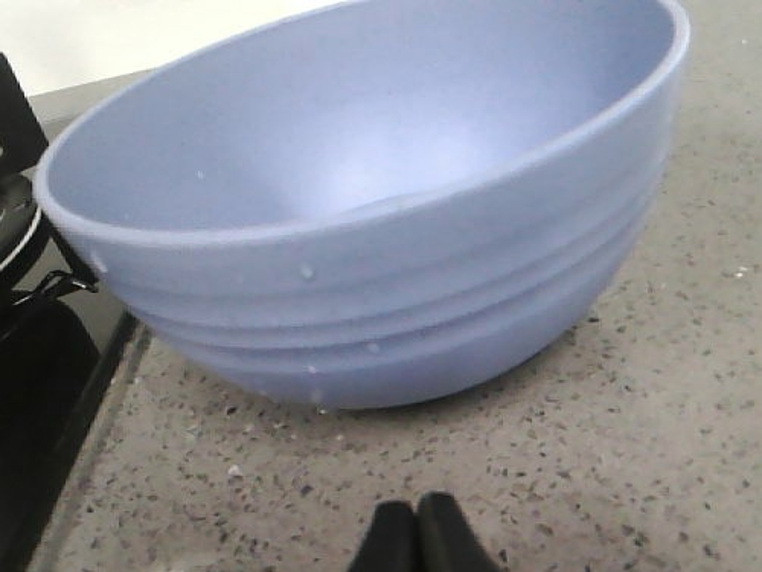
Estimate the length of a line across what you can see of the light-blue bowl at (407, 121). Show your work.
Physical span ≈ 12.3 cm
Opposite edges: (41, 203), (646, 203)
Span in the image = 646 − 41 = 605 px
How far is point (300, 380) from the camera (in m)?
0.157
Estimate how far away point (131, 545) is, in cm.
17.4
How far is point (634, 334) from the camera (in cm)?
19.6
